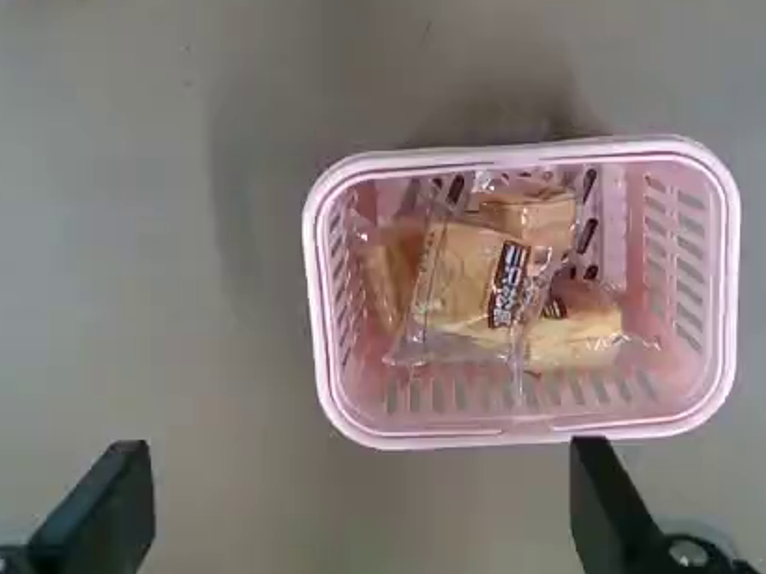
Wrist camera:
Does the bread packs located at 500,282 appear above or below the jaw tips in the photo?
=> The bread packs located at 500,282 appears above the jaw tips in the photo.
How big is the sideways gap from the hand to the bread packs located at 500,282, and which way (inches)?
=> Approximately 2.7 in right.
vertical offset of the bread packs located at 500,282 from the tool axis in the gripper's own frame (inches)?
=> Shift 1.7 in down.
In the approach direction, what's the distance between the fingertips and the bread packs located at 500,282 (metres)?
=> Approximately 0.316 m.
